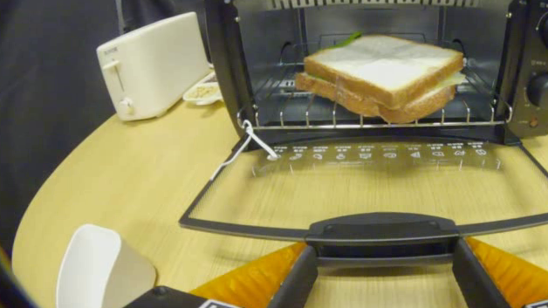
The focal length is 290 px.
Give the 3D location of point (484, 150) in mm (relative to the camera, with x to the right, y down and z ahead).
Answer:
(199, -2, 220)

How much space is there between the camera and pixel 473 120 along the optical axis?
0.699 ft

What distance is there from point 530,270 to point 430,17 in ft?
1.395

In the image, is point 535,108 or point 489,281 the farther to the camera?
point 535,108

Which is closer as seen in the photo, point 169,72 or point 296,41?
point 296,41

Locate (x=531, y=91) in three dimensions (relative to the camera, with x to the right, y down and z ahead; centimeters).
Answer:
(21.6, -6.3, 16.6)

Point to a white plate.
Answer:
(99, 277)

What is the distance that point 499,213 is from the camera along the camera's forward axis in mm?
158

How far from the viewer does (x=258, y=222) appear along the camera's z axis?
0.748 ft

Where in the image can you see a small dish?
(203, 94)

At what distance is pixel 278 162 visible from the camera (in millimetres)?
291

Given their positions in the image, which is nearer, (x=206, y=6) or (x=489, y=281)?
(x=489, y=281)

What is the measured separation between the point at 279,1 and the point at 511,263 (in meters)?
0.260

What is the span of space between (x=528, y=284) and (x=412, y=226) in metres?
0.074

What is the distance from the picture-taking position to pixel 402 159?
9.66 inches

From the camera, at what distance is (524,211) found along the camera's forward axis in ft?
0.487

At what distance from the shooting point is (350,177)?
244mm

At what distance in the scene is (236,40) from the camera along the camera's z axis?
23.2 cm

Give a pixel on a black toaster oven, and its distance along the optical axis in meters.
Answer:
(396, 53), 0.213 meters

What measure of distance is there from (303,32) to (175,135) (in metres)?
0.260

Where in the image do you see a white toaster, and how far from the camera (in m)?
(150,65), 0.406 m
